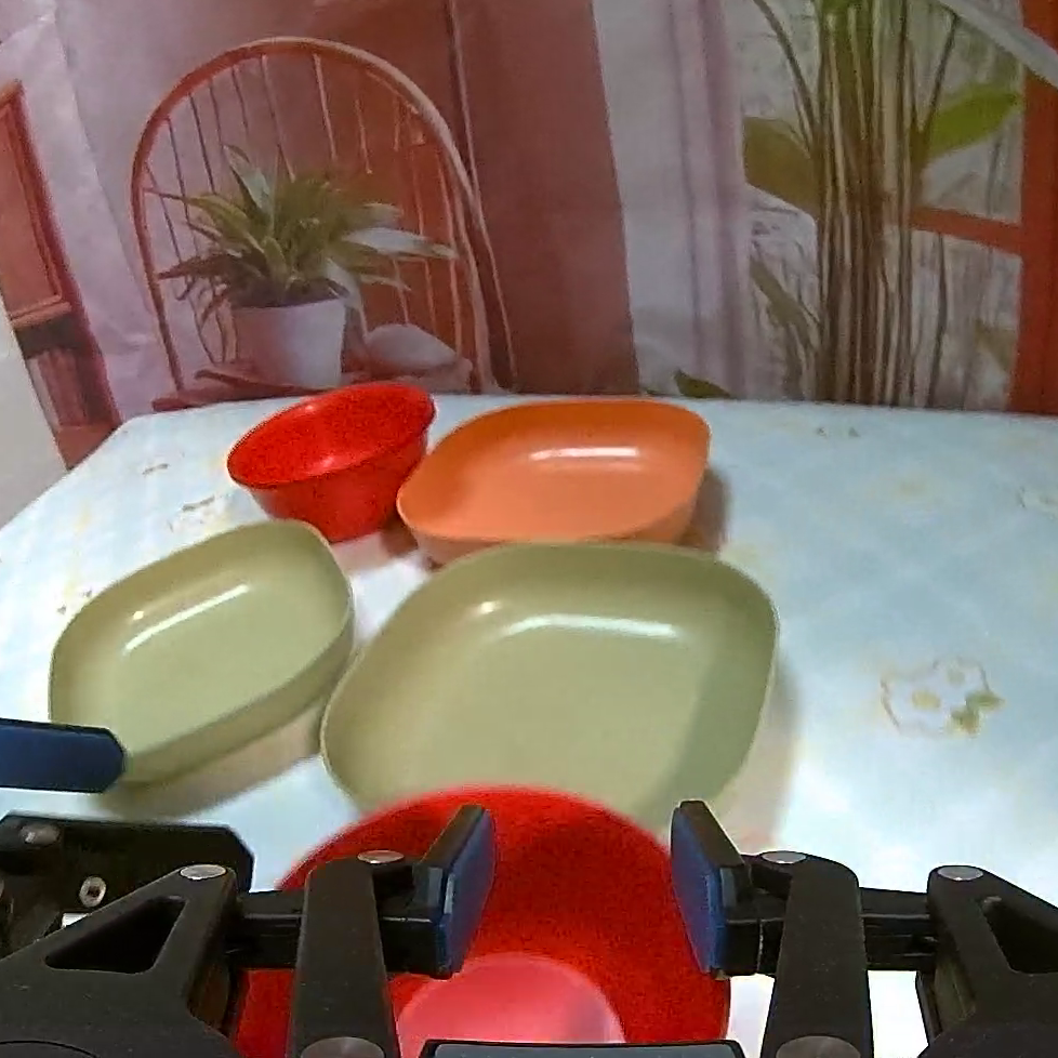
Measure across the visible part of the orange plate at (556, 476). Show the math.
Physical size ≈ 15.9 cm
Opposite edges: (398, 491), (707, 462)
Apparent size = sqrt((707 - 398)^2 + (491 - 462)^2) = 310 px
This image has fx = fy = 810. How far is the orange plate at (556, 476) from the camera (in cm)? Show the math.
Distance = focal length * physical size / apparent size = 810 * 15.9 / 310 = 41.5 cm
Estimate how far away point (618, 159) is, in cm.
51.0
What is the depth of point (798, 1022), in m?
0.06
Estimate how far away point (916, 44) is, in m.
0.38
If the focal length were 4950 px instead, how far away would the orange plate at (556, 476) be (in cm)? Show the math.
Distance = focal length * physical size / apparent size = 4950 * 15.9 / 310 = 253.9 cm
